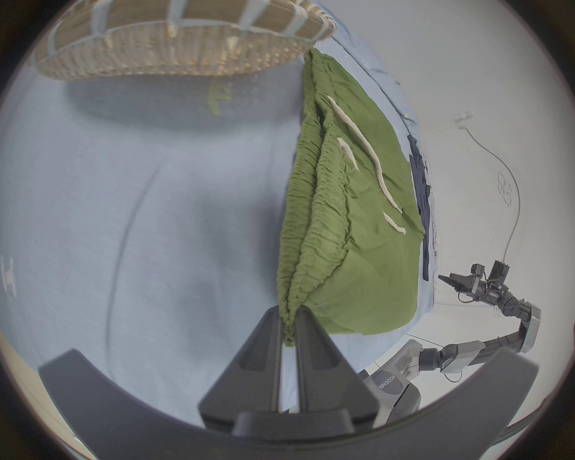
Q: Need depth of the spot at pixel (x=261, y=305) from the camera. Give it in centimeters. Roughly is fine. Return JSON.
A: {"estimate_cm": 10}
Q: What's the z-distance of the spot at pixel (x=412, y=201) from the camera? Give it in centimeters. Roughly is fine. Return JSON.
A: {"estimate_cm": 26}
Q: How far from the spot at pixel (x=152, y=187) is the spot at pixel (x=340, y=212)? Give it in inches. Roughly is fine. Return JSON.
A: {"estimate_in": 5}
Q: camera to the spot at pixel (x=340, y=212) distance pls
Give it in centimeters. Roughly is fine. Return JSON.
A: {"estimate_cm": 10}
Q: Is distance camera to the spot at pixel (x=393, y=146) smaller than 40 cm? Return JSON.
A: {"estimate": true}
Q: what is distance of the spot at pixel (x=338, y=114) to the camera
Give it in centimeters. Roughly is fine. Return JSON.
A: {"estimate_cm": 14}
